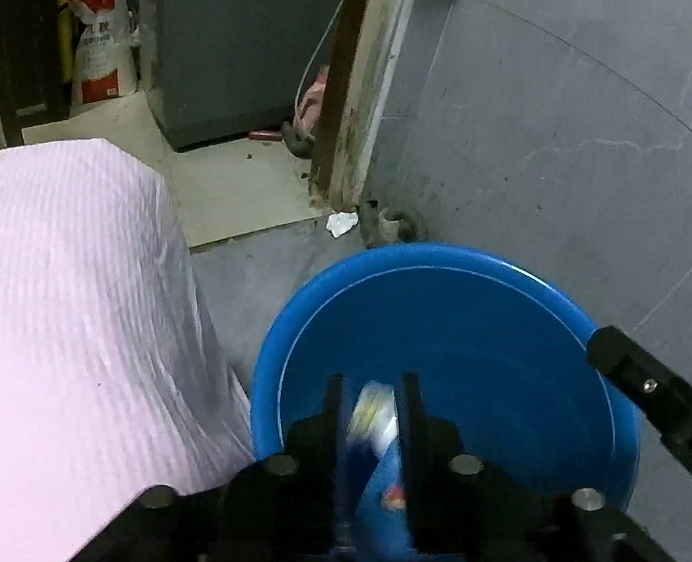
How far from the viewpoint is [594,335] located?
14.1cm

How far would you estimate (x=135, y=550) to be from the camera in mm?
53

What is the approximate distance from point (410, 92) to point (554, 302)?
60.6 cm

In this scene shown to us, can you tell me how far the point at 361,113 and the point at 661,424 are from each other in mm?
785

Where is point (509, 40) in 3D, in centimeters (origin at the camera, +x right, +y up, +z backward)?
(26.3, 39.5, -54.1)

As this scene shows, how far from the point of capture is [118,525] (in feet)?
0.191

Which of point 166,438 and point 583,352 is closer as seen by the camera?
point 166,438

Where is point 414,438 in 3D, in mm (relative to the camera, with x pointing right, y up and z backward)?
(16, -36, -88)

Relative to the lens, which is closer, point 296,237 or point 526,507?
point 526,507

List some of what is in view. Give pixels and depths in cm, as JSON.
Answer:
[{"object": "grey cabinet", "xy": [245, 2], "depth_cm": 77.8}, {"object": "open doorway", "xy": [234, 181], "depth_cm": 98.5}, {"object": "grey wall", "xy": [630, 101], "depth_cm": 40.3}, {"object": "pink flowered cover", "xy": [21, 341], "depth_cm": 11.2}]

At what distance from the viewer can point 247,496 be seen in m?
0.069

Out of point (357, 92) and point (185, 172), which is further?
point (185, 172)

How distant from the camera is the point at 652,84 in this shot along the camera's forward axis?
364 mm

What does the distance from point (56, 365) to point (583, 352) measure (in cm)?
33.4

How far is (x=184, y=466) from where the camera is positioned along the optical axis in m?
0.118

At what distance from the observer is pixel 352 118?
78.9 cm

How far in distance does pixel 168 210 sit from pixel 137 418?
17.3cm

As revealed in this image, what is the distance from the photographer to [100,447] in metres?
0.103
